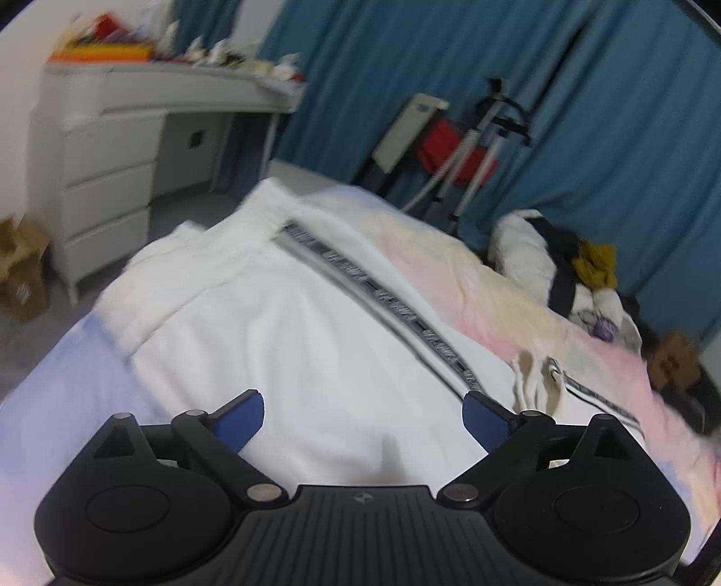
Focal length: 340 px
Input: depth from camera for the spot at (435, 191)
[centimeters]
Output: Approximately 159.0 centimeters.
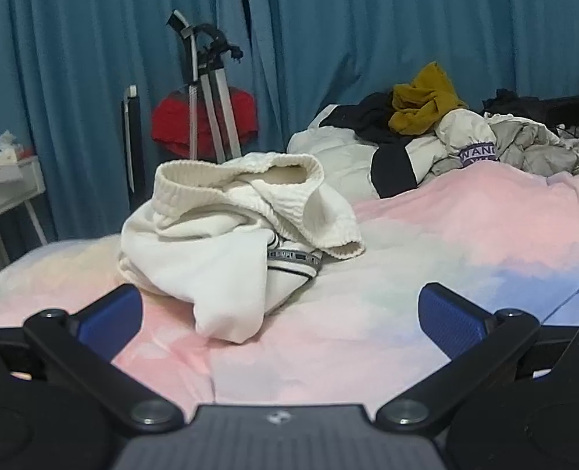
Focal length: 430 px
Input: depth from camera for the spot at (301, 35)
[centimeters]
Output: Approximately 151.6 centimeters.
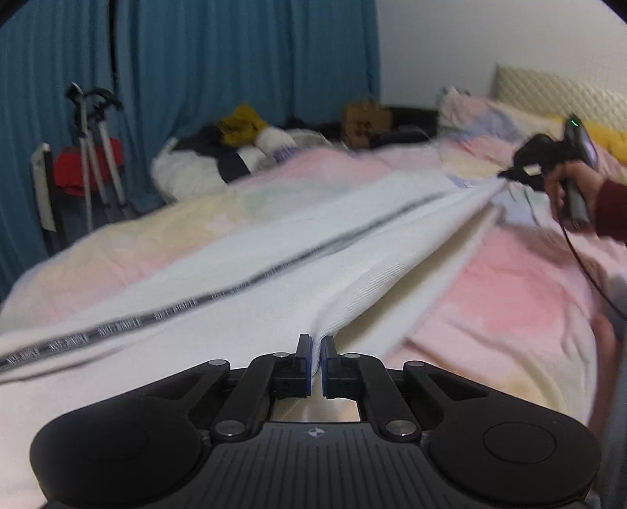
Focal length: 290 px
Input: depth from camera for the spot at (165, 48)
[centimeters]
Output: Approximately 107.8 centimeters.
